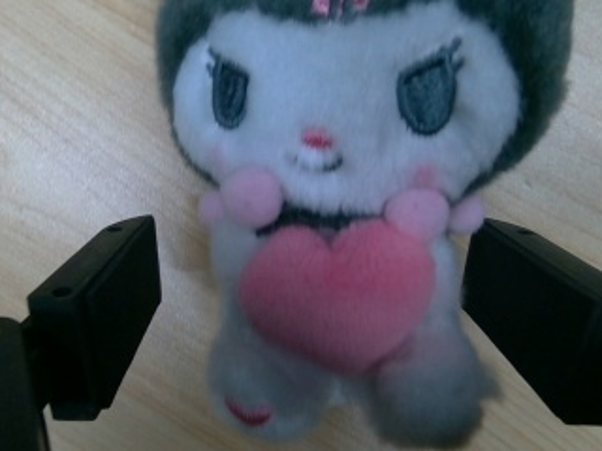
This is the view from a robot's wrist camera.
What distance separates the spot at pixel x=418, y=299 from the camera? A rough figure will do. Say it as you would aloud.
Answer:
Eight centimetres
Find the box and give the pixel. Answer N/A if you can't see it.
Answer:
N/A
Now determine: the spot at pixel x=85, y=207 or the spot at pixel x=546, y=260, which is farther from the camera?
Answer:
The spot at pixel x=85, y=207
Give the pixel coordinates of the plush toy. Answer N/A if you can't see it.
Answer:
x=339, y=233
